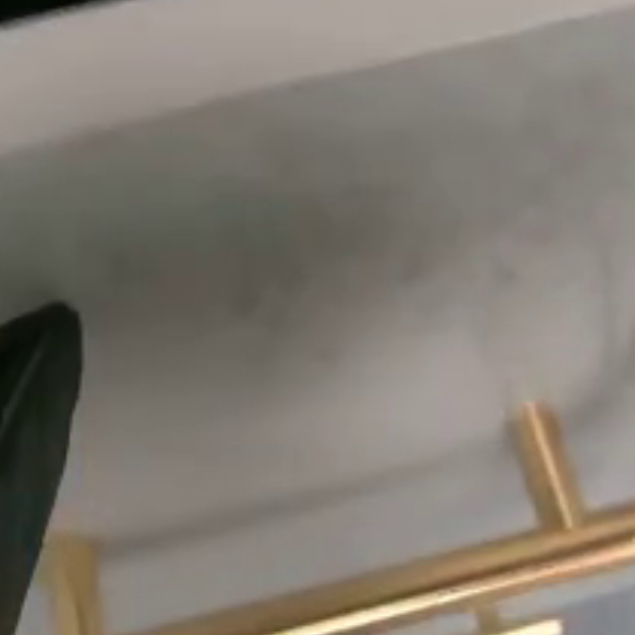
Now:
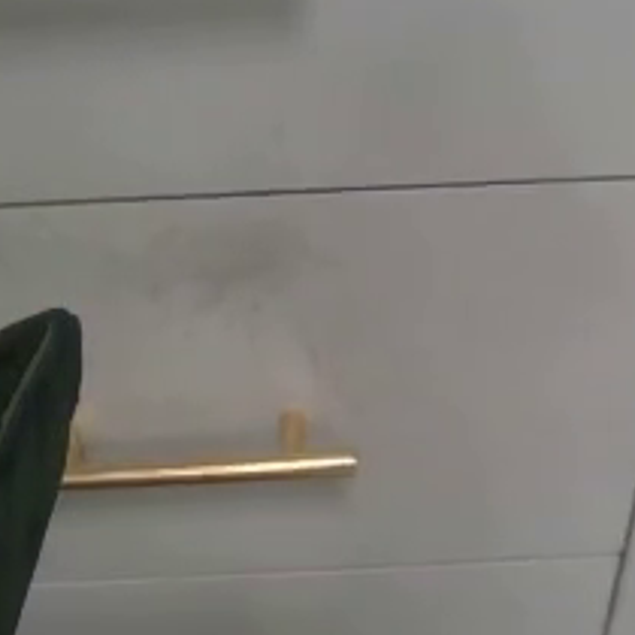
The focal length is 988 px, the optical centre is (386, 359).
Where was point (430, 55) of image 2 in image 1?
out of view
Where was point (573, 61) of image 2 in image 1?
out of view
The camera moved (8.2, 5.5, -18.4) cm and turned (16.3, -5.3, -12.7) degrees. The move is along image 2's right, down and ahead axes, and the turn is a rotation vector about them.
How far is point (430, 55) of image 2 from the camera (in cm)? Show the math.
Same point in image 1: out of view, so can't triangulate
Depth ≈ 27.4 cm
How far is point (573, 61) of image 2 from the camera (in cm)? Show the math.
Same point in image 1: out of view, so can't triangulate
Depth ≈ 27.7 cm
